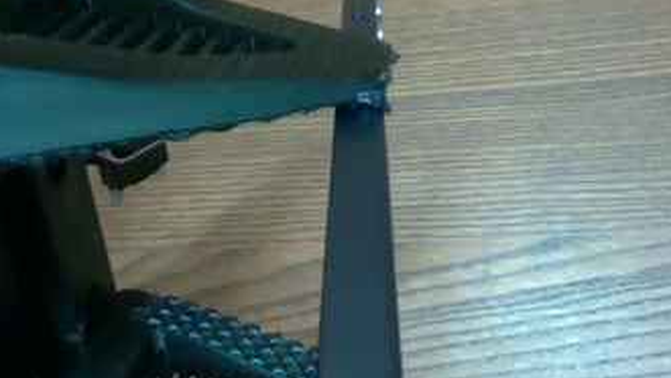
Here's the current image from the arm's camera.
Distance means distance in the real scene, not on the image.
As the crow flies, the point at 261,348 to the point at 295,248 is 22 cm.
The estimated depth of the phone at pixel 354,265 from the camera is 8 cm.
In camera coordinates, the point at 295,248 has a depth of 38 cm.
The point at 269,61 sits 10 cm from the camera.
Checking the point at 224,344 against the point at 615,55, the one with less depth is the point at 224,344.
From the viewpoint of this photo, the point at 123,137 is 9 cm away.
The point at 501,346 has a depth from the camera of 33 cm.
